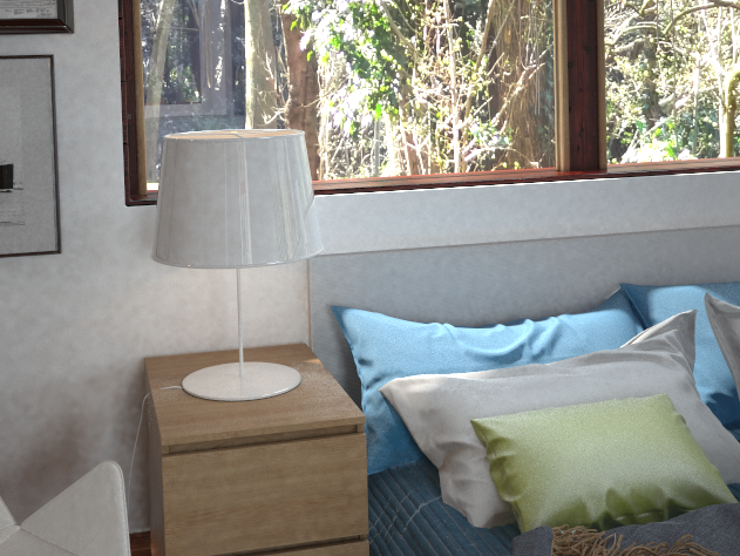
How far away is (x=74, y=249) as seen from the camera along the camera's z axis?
2619 mm

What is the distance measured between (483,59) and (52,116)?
4.08ft

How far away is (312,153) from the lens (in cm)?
288

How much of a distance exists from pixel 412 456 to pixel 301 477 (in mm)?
401

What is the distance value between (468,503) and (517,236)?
926mm

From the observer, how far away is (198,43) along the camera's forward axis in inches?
108

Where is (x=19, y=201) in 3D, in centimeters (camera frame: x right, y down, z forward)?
(-87, -19, 253)

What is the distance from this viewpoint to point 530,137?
3.05 m

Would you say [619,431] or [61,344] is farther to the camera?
[61,344]

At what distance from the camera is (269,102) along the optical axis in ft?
9.25

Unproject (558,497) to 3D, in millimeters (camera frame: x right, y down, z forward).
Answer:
(370, 423, 2128)

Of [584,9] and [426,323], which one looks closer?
[426,323]

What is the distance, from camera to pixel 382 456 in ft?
8.23

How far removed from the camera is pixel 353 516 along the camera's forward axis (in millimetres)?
2265

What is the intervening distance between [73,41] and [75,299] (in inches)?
26.0

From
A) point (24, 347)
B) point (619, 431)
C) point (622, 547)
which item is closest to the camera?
point (622, 547)

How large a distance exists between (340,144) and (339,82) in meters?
0.18

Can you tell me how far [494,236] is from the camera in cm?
293

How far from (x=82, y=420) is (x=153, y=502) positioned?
1.02ft

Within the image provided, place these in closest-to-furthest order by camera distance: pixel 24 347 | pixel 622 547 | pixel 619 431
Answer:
pixel 622 547, pixel 619 431, pixel 24 347

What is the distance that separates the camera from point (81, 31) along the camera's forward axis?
2.51m

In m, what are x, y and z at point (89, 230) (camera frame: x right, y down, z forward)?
(-0.72, -0.12, 2.62)

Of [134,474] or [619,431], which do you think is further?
[134,474]
